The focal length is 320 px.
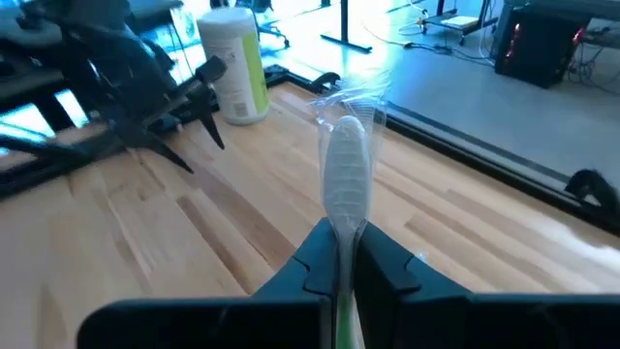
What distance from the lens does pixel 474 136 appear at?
205.9 cm

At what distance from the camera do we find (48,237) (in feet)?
1.556

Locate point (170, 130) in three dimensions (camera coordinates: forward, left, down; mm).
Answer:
(676, 318, -94)

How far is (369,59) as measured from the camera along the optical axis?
10.104ft

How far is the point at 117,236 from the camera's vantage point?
46.8cm

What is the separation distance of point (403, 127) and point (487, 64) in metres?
2.804

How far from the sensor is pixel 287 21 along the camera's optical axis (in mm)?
3994

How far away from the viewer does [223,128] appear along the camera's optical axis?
680 millimetres

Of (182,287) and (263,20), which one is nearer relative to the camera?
(182,287)

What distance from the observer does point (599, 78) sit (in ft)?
8.092

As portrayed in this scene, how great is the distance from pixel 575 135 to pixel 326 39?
8.353 feet

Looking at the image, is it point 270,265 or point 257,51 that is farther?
point 257,51

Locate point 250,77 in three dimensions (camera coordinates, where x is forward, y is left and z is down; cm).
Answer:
(62.6, 13.2, -19.3)

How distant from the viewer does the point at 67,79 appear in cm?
84.0

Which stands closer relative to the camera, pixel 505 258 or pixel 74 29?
pixel 74 29

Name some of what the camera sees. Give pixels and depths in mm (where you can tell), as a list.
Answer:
- green handle (341, 315)
- toothbrush (346, 174): 96 mm

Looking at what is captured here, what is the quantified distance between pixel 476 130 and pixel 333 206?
7.538 ft

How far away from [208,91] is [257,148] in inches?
9.06
